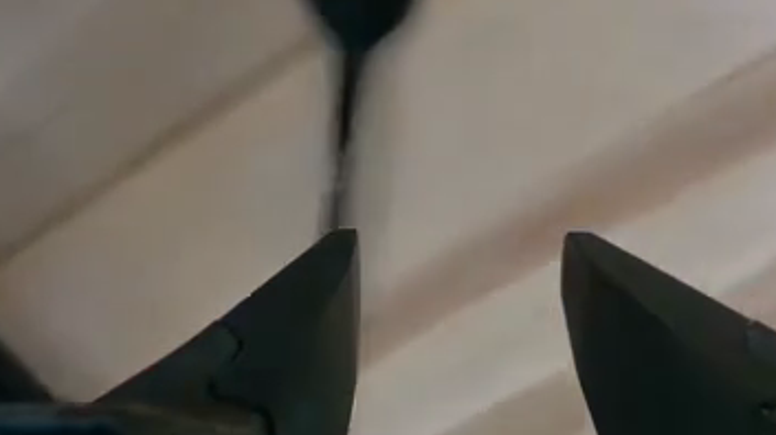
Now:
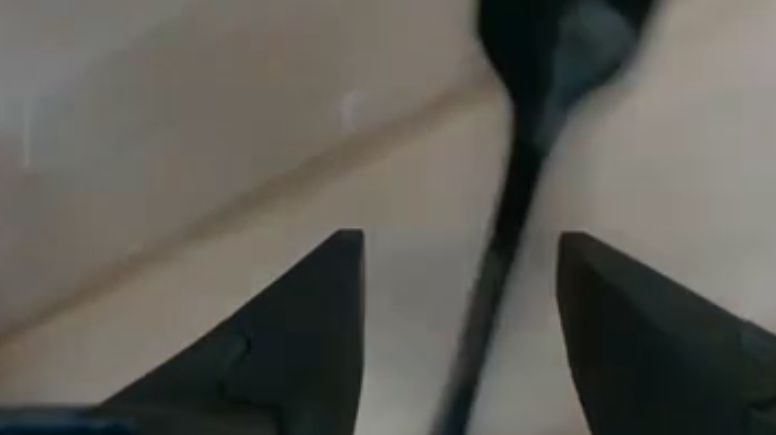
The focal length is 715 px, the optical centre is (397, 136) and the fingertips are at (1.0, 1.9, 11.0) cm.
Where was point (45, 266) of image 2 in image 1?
[24, 202]
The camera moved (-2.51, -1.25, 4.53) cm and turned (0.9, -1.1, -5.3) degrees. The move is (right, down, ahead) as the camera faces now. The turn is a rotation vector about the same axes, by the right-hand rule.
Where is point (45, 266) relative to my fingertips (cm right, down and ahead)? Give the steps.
In image 1: (24, 202)
Lens distortion: small
Corrected for the turn = (24, 202) rotated by (-0.9, 1.1, 5.3) degrees = (36, 179)
Disparity in y = 179 − 266 = -87 px
Pixels from centre = 179 − 136 = 43 px
Depth = (focal length × move down − pixels from centre × move ahead) ÷ disparity = (715 × (-1.25) − 43 × 4.53) ÷ (-87) = (-893.75 − 194.79) ÷ (-87) = -1088.54 ÷ (-87) = 12.5 cm
Right of the camera = (x − centre x) × depth ÷ focal length = (45 − 397) × 12.5 ÷ 715 = -6.2 cm
Down from the camera = (y − centre y) × depth ÷ focal length = (266 − 136) × 12.5 ÷ 715 = 2.3 cm
Offset = (right, down, depth) − fingertips = (-6.2, 2.3, 12.5) − (1.0, 1.9, 11.0) = (-7.2, 0.4, 1.5) cm
Would the fingertips close on that exact spot? no
